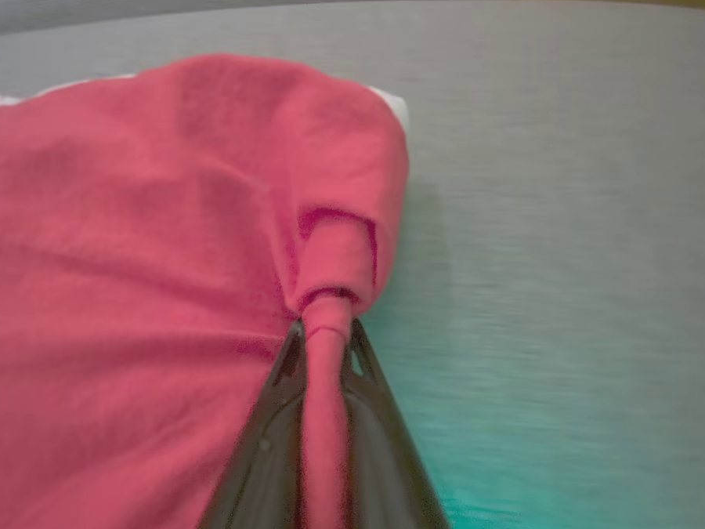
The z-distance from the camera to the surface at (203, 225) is 124 millimeters.
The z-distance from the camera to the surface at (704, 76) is 206 millimeters.
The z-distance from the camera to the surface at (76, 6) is 335 millimeters.
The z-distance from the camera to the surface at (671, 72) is 205 millimeters.
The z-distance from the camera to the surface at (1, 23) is 334 millimeters.
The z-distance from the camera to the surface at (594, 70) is 200 millimeters.
